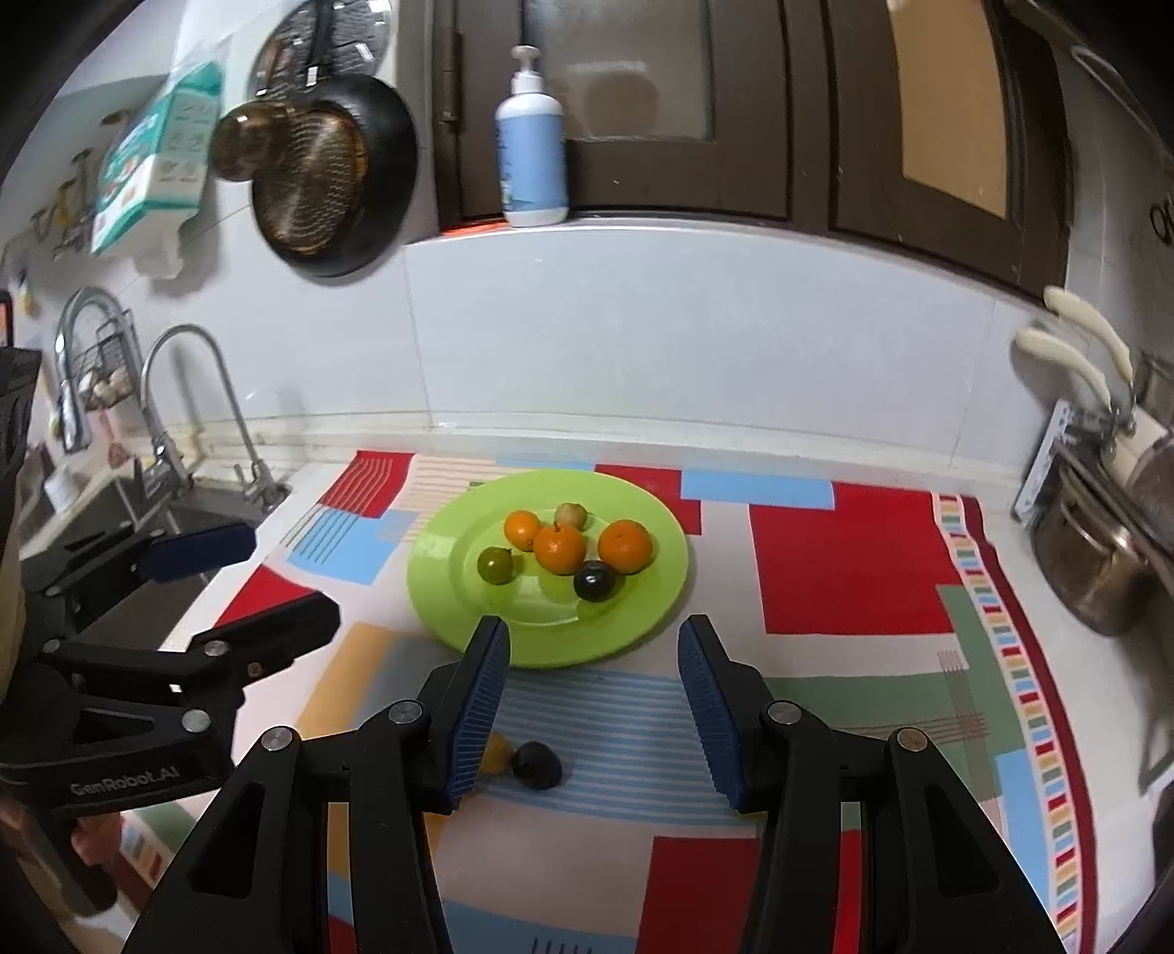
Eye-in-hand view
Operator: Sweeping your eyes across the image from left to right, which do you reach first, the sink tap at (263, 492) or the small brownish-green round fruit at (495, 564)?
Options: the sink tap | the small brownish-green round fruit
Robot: the sink tap
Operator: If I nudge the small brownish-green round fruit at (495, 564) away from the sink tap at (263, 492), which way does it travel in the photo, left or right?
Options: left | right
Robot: right
